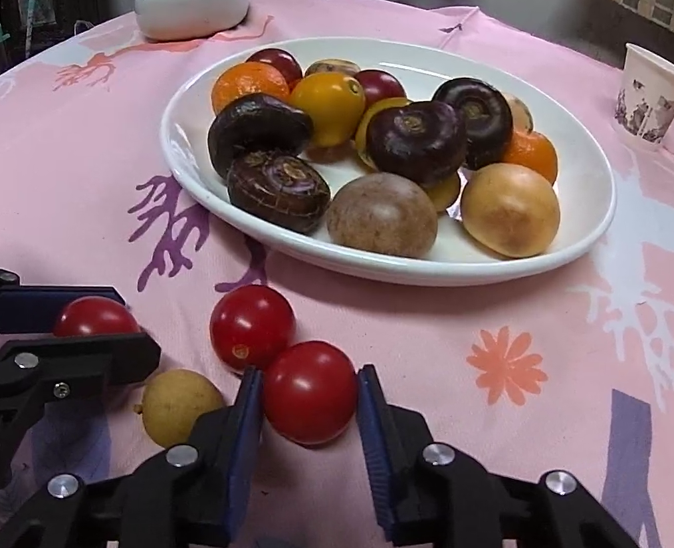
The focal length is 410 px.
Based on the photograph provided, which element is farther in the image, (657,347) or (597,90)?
(597,90)

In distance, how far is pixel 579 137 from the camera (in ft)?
0.704

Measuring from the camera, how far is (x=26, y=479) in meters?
0.097

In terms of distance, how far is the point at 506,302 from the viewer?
0.161 metres

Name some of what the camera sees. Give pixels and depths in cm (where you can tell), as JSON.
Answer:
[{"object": "small yellow fruit", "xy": [181, 406], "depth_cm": 10.4}, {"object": "white lidded ceramic jar", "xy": [193, 0], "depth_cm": 34.3}, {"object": "white oval plate", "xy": [593, 213], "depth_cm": 16.5}, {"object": "red tomato", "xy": [93, 316], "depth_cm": 11.7}, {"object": "paper cup", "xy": [650, 97]}]

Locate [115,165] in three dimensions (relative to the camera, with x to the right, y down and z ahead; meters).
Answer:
(-0.131, -0.065, 0.212)

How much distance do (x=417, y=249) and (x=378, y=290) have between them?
3.2cm

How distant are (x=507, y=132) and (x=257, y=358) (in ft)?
0.466

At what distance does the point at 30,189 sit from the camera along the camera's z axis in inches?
7.76

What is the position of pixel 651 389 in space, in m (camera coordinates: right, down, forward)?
(0.135, 0.049, 0.132)

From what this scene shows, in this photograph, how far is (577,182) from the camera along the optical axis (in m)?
0.199

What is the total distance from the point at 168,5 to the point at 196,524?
461mm

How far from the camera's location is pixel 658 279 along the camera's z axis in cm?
17.2

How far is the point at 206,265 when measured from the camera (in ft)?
0.524

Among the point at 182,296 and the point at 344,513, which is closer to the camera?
the point at 344,513

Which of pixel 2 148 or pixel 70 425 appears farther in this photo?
pixel 2 148

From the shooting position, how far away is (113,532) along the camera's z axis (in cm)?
5.9

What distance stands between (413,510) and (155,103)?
29.7 cm
